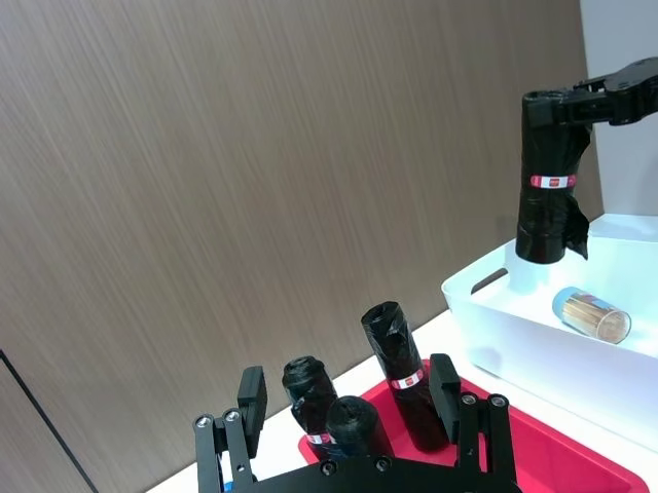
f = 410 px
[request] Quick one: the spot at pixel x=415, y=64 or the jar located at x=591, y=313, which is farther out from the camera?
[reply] The spot at pixel x=415, y=64
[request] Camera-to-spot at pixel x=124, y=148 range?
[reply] 17.8 inches
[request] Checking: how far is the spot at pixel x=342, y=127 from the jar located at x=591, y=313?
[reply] 15.6 inches
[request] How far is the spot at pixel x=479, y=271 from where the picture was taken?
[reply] 22.0 inches
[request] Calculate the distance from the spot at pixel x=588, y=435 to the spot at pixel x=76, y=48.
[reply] 25.7 inches
